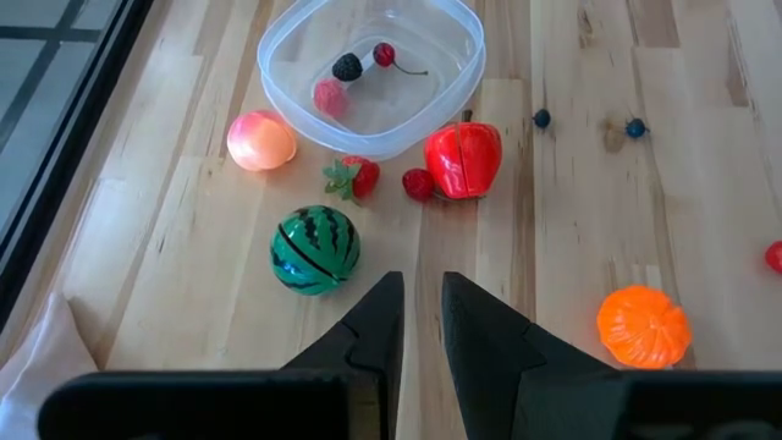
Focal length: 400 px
- Depth estimate for the orange ball located at <643, 326>, please. Use mm. Digits only.
= 243
- Depth estimate for the stemmed cherry located at <385, 54>, please. Use mm. Digits only.
= 362
- Depth estimate for the strawberry located at <356, 177>, please. Use mm. Digits only.
= 305
- Depth estimate for the peach-coloured ball located at <260, 139>, please. Use mm. Digits only.
= 309
- Depth estimate for the striped green ball located at <315, 249>, please. Use mm. Digits only.
= 250
- Depth estimate for the dark berry located at <348, 67>, please. Use mm. Digits only.
= 352
- Grasp planning: width of the peach-coloured ball located at <260, 139>, in mm? Digits only.
= 55
- Do you know how wide the striped green ball located at <315, 249> is, in mm? Digits only.
= 59
